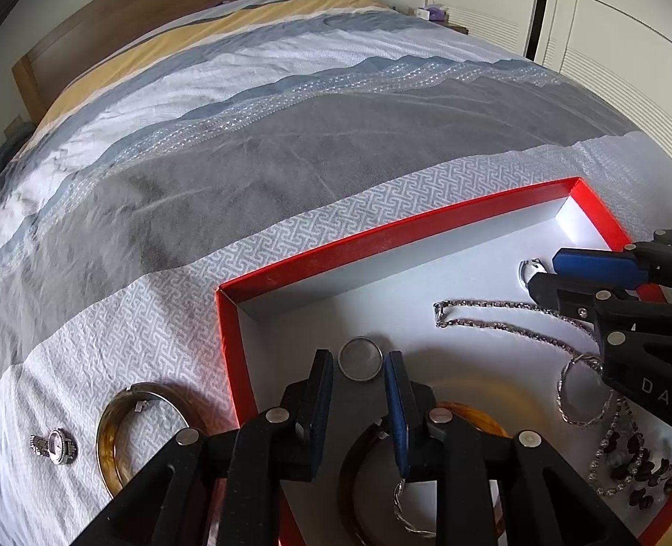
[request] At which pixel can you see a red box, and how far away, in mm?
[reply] (399, 239), 126 millimeters
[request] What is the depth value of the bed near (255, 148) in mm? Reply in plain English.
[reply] The camera is 222 millimeters from the bed near (255, 148).
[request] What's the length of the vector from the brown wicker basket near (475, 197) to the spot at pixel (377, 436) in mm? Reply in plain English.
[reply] I don't see any brown wicker basket in this image.
